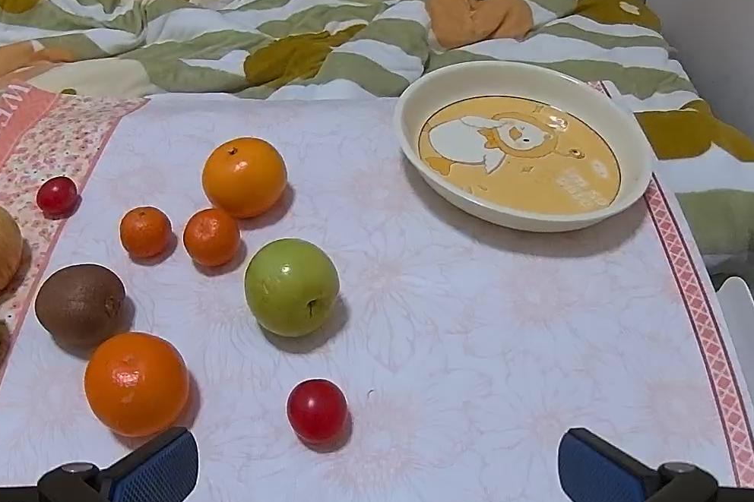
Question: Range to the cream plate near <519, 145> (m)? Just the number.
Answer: 0.437

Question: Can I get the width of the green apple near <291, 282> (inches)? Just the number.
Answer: 2.1

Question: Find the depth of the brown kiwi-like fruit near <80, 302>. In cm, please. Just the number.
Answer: 30.6

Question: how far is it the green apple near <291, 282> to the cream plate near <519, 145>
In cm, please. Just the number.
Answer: 23.9

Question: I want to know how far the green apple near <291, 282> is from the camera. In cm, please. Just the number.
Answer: 30.3

